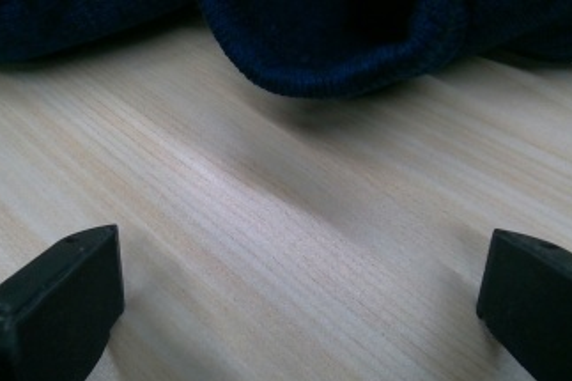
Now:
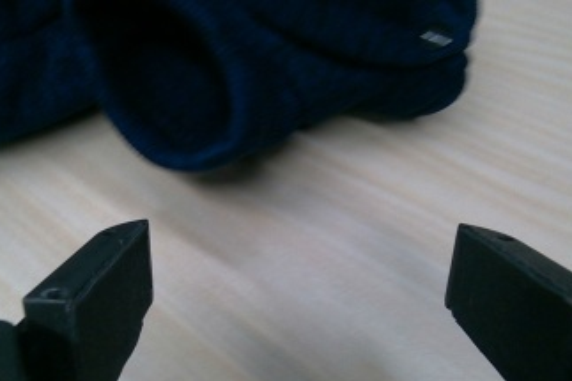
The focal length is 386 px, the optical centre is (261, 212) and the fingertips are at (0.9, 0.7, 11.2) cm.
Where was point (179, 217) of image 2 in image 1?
[274, 168]
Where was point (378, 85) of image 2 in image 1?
[561, 6]
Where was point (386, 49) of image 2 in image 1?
out of view
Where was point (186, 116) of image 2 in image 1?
[299, 29]
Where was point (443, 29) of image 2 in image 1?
out of view
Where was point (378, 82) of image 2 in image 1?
[563, 0]
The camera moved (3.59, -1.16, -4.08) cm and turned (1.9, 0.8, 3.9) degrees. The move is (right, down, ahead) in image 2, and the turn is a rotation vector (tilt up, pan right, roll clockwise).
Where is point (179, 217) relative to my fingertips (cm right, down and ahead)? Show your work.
Same point in image 1: (274, 168)
Lens distortion: small
With the camera's turn undone = (274, 168) rotated by (-1.9, -0.8, -3.9) degrees = (266, 180)
Shift in x = 266 − 179 = 87 px
Pixels from centre = 266 − 261 = 5 px
Depth = (focal length × move right − pixels from centre × move ahead) ÷ shift = (386 × 3.59 − 5 × (-4.08)) ÷ 87 = (1385.74 − (-20.4)) ÷ 87 = 1406.14 ÷ 87 = 16.2 cm
Right of the camera = (x − centre x) × depth ÷ focal length = (179 − 261) × 16.2 ÷ 386 = -3.4 cm
Down from the camera = (y − centre y) × depth ÷ focal length = (217 − 212) × 16.2 ÷ 386 = 0.2 cm
From the fingertips = (right, down, depth) − fingertips = (-3.4, 0.2, 16.2) − (0.9, 0.7, 11.2) = (-4.3, -0.5, 5.0) cm
Would the fingertips close on that exact spot? no
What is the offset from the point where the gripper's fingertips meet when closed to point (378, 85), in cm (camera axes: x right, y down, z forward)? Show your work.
Same point in image 1: (561, 6)
Lens distortion: small
With the camera's turn undone = (561, 6) rotated by (-1.9, -0.8, -3.9) degrees = (534, 5)
Shift in x = 534 − 378 = 156 px
Pixels from centre = 534 − 261 = 273 px
Depth = (focal length × move right − pixels from centre × move ahead) ÷ shift = (386 × 3.59 − 273 × (-4.08)) ÷ 156 = (1385.74 − (-1113.84)) ÷ 156 = 2499.58 ÷ 156 = 16.0 cm
Right of the camera = (x − centre x) × depth ÷ focal length = (378 − 261) × 16.0 ÷ 386 = 4.8 cm
Down from the camera = (y − centre y) × depth ÷ focal length = (85 − 212) × 16.0 ÷ 386 = -5.3 cm
From the fingertips = (right, down, depth) − fingertips = (4.8, -5.3, 16.0) − (0.9, 0.7, 11.2) = (3.9, -6.0, 4.8) cm
Would the fingertips close on that exact spot? no
